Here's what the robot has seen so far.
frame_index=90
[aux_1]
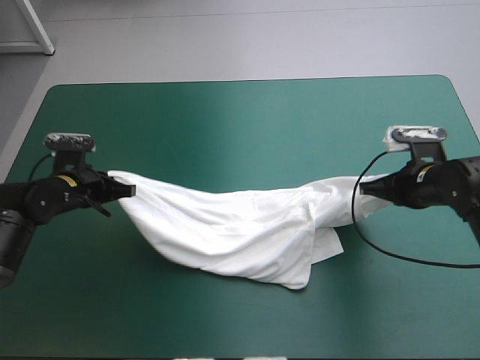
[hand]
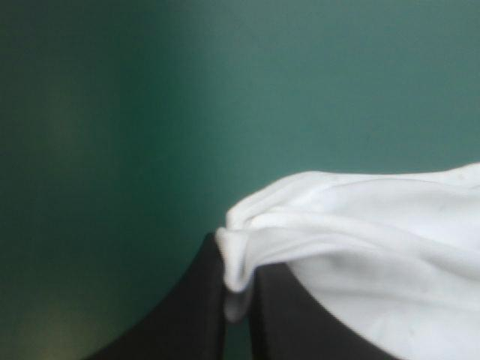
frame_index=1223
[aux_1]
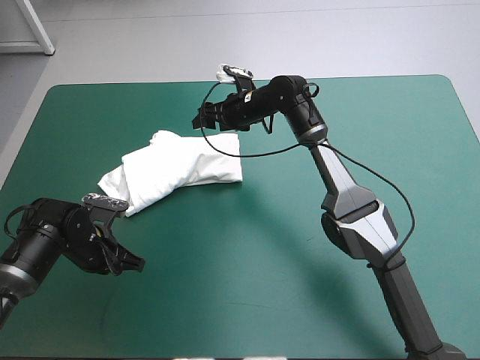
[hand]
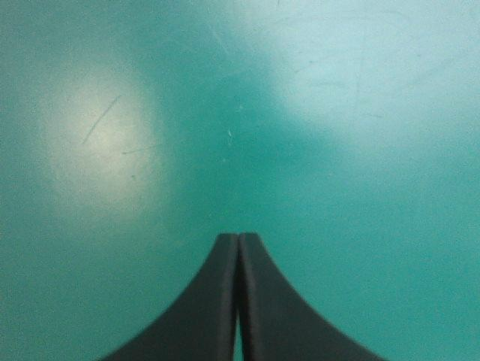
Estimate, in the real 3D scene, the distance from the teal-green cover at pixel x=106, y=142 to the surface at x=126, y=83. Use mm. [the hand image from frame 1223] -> Around 33mm
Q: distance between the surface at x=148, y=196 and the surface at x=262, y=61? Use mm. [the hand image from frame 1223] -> Around 93mm
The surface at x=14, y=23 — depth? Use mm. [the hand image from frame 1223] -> Around 185mm
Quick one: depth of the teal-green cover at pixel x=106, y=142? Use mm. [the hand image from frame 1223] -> Around 197mm
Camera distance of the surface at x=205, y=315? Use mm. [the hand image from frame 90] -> Around 73mm
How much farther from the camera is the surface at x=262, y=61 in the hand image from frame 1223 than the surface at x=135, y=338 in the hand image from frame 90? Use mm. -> 116mm
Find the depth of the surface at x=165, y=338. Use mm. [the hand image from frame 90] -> Around 64mm
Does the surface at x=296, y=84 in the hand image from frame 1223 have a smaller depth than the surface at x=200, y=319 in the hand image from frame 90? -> No
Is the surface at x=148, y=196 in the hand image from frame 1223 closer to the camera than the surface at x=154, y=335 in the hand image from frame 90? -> No
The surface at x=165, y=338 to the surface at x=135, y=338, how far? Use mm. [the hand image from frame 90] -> Around 5mm
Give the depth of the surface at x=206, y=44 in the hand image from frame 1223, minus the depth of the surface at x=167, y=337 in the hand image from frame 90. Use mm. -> 116mm
